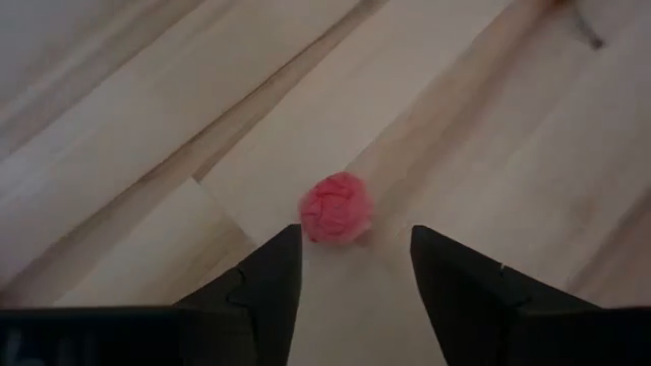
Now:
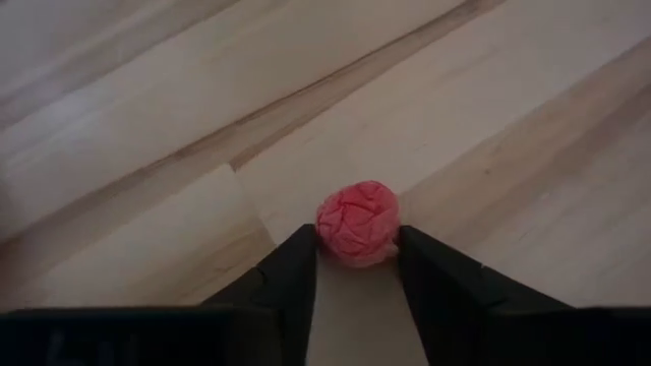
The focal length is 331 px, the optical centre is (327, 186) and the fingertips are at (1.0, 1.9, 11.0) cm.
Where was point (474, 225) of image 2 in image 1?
[401, 185]
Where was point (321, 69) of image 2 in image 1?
[255, 80]
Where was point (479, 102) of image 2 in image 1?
[389, 83]
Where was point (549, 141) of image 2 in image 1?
[449, 104]
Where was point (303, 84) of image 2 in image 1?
[241, 96]
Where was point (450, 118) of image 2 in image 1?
[368, 101]
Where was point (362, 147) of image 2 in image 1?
[304, 140]
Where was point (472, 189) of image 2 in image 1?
[396, 155]
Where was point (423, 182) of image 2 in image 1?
[358, 157]
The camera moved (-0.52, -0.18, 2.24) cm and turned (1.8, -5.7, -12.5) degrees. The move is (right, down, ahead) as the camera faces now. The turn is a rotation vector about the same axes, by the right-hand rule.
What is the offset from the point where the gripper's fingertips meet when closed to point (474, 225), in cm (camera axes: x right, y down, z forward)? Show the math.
Match in image 1: (401, 185)
Lens distortion: small
With the camera's turn undone = (401, 185) rotated by (-1.8, 5.7, 12.5) degrees = (434, 216)
Disparity in x = 434 - 474 = -40 px
Pixels from centre = 434 - 327 = 107 px
Depth = (focal length * move right - pixels from centre * move ahead) / disparity = (331 * (-0.52) - 107 * 2.24) / (-40) = (-172.12 - 239.68) / (-40) = -411.8 / (-40) = 10.3 cm
Right of the camera = (x - centre x) * depth / focal length = (474 - 327) * 10.3 / 331 = 4.6 cm
Down from the camera = (y - centre y) * depth / focal length = (225 - 186) * 10.3 / 331 = 1.2 cm
From the fingertips = (right, down, depth) - fingertips = (4.6, 1.2, 10.3) - (1.0, 1.9, 11.0) = (3.6, -0.7, -0.7) cm
Between the fingers? maybe
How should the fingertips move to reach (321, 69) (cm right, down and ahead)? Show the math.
Match in image 1: (255, 80)
Lens distortion: small
With the camera's turn undone = (255, 80) rotated by (-1.8, 5.7, 12.5) degrees = (312, 83)
Disparity in y = 83 - 69 = 14 px
Pixels from centre = 83 - 186 = -103 px
Depth = (focal length * move down - pixels from centre * move ahead) / disparity = (331 * (-0.18) - (-103) * 2.24) / 14 = (-59.58 - (-230.72)) / 14 = 171.14 / 14 = 12.2 cm
Right of the camera = (x - centre x) * depth / focal length = (321 - 327) * 12.2 / 331 = -0.2 cm
Down from the camera = (y - centre y) * depth / focal length = (69 - 186) * 12.2 / 331 = -4.3 cm
From the fingertips = (right, down, depth) - fingertips = (-0.2, -4.3, 12.2) - (1.0, 1.9, 11.0) = (-1.2, -6.2, 1.2) cm
Between the fingers? no
